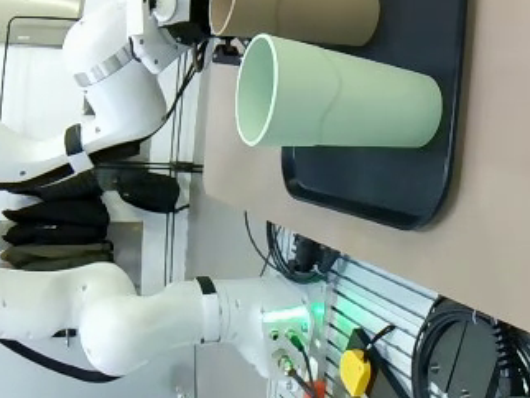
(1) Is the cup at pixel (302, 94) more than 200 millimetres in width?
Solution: No.
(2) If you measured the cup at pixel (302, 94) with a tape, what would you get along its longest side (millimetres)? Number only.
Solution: 172
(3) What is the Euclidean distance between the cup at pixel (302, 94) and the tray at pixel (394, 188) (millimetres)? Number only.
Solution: 172
